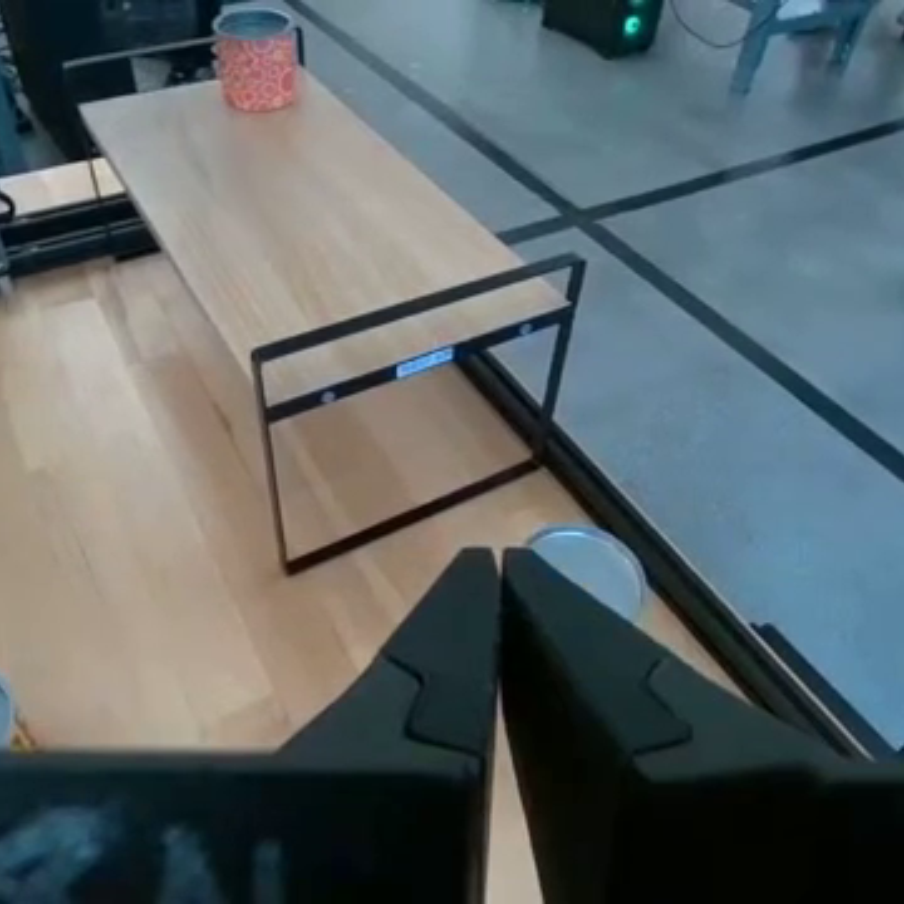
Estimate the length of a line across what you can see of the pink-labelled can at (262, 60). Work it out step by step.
Real size ≈ 6.4 cm
Edges: (217, 60), (297, 60)
Size in the image = 297 - 217 = 80 px
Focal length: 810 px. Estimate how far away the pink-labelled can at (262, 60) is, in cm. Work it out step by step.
Depth = focal length * real size / size in the image = 810 * 6.4 / 80 = 64.8 cm
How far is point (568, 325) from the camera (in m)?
0.50
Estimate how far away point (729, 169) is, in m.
2.76
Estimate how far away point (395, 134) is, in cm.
287.7
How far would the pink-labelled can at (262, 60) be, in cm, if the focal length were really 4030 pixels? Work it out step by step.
Depth = focal length * real size / size in the image = 4030 * 6.4 / 80 = 322.4 cm
